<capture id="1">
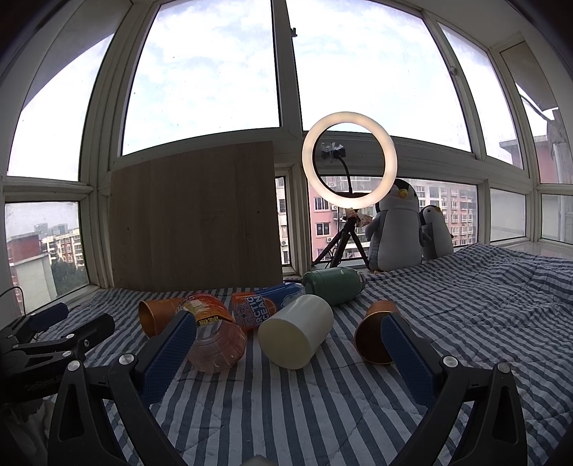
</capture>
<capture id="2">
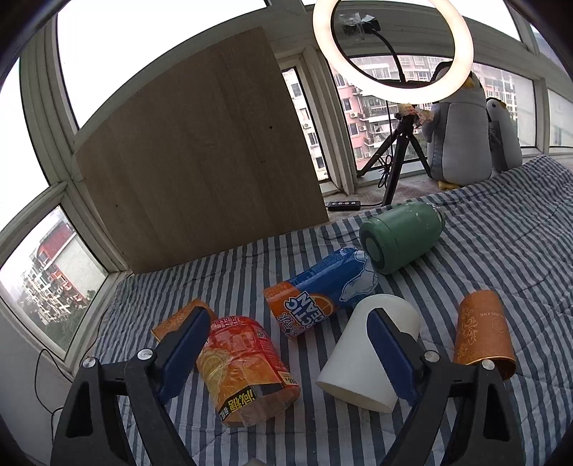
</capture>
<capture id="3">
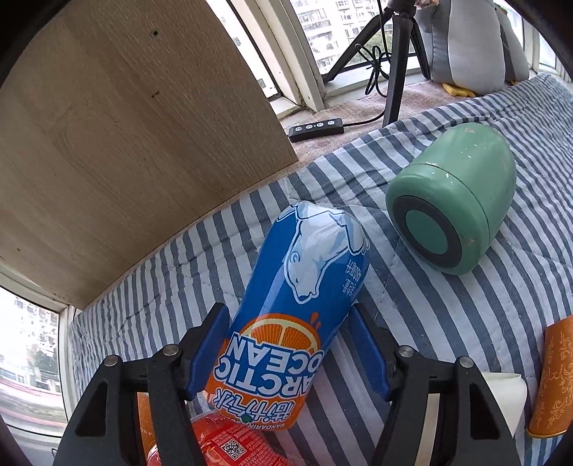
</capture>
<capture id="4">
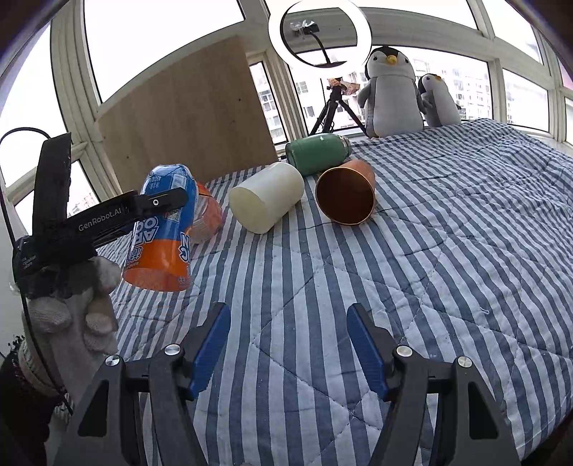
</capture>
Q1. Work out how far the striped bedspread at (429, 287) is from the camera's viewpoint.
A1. around 16.0 cm

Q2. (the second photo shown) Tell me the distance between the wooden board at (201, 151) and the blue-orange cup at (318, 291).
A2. around 32.3 cm

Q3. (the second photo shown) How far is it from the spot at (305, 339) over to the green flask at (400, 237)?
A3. around 16.3 cm

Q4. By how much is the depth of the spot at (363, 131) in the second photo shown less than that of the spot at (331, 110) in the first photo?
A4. 20.7 cm

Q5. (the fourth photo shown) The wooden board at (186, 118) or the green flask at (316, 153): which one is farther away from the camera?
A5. the wooden board

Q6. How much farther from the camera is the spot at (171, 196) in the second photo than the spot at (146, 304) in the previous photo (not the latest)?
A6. 18.9 cm

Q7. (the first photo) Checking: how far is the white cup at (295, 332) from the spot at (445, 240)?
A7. around 65.5 cm

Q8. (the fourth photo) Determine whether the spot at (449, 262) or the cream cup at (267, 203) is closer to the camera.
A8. the spot at (449, 262)

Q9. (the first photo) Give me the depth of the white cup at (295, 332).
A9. around 23.2 cm

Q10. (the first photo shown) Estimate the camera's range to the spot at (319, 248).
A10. around 69.5 cm

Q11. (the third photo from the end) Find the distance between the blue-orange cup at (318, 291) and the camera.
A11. around 22.5 cm

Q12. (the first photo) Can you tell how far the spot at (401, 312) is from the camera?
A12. around 34.6 cm

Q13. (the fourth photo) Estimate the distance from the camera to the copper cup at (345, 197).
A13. around 27.2 cm

